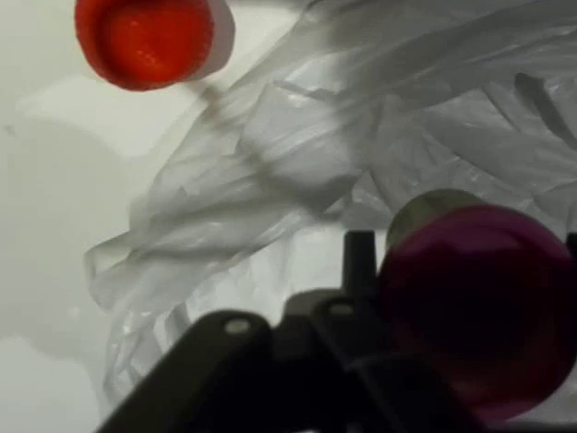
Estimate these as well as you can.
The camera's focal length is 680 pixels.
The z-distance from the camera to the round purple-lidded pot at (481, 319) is 14 cm.
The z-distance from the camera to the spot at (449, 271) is 14 cm.
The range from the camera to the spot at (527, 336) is 14 cm.
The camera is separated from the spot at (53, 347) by 32 cm.
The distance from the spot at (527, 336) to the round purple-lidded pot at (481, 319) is 1 cm.
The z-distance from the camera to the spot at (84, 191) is 29 cm.
